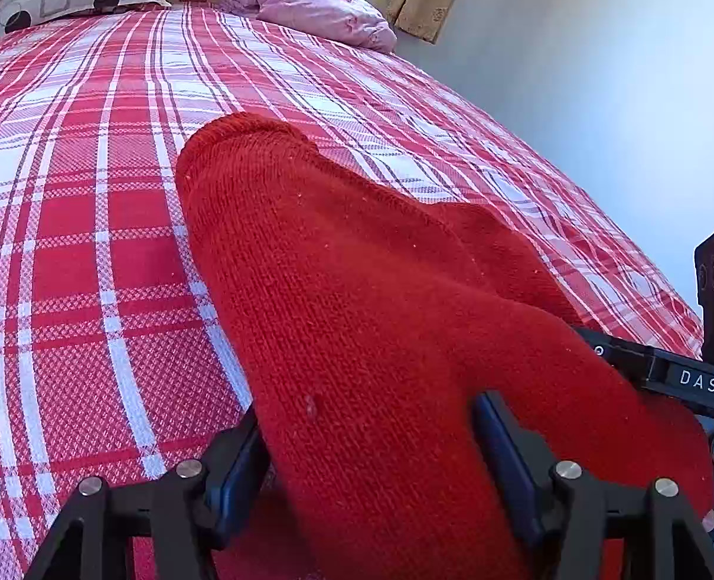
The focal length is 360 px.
* **depth to point [581, 411]:** 10.6 cm
* **which farther point [416, 256] vs point [544, 13]:** point [544, 13]
* **est. distance point [574, 230] to point [520, 538]:** 39.1 cm
* **line length point [416, 256] to point [544, 13]:** 205.5 cm
* **sensor-to-point [574, 230] distance:** 36.1 cm
* **deeper object, point [520, 538] vs point [218, 155]:** point [218, 155]
